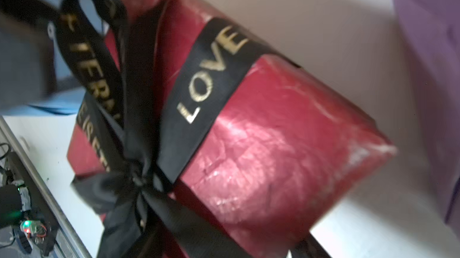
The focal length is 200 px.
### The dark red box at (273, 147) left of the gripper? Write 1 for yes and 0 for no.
0

